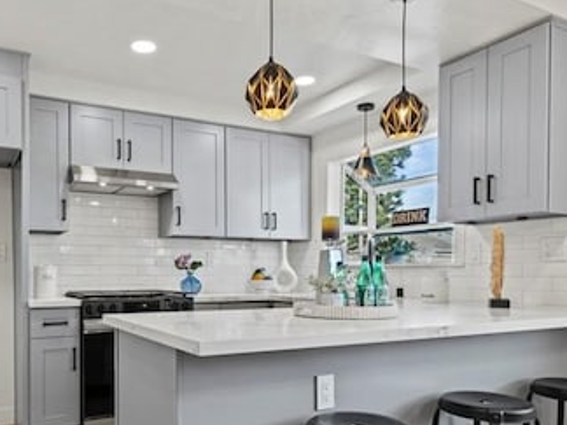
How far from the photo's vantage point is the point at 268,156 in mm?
5028

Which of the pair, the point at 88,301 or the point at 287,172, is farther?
the point at 287,172

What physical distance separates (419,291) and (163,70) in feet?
8.03

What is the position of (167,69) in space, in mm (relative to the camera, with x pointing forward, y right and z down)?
(3855, -831, -994)

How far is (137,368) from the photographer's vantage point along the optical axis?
1.87m

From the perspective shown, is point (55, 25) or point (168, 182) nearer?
point (55, 25)

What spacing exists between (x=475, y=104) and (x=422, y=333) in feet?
6.35

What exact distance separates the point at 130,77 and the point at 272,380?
2.91 meters

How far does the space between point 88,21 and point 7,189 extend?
147 centimetres

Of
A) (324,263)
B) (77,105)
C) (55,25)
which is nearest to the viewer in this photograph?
(55,25)

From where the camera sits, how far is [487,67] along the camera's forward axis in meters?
3.32

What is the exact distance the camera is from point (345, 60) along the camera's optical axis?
3910 millimetres

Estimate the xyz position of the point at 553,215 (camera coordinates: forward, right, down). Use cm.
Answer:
(317, 144, 4)

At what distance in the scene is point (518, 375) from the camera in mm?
2532

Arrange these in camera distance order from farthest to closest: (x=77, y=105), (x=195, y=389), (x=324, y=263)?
(x=324, y=263), (x=77, y=105), (x=195, y=389)

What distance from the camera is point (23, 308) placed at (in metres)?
3.30

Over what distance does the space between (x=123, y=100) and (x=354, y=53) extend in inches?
68.9

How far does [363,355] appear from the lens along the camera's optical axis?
6.52 feet

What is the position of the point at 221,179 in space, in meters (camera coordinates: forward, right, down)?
(4.70, -0.55, -0.28)

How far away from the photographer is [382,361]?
2.04m

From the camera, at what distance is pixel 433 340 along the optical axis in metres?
2.22

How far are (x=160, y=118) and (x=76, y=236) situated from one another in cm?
117

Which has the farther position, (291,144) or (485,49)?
(291,144)
